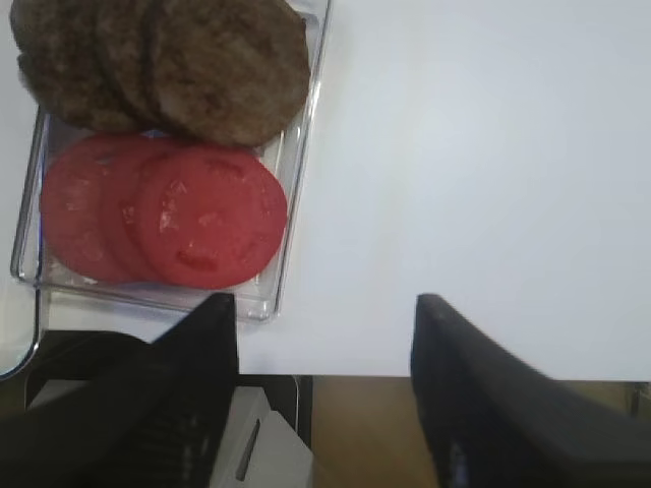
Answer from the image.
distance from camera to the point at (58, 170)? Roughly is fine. Its depth is about 25 cm.
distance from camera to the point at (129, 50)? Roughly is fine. Its depth is about 24 cm.
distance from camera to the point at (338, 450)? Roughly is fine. Its depth is about 100 cm.
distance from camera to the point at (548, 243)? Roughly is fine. Its depth is about 31 cm.
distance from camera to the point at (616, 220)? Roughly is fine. Its depth is about 31 cm.
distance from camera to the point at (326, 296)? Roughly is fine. Its depth is about 30 cm.
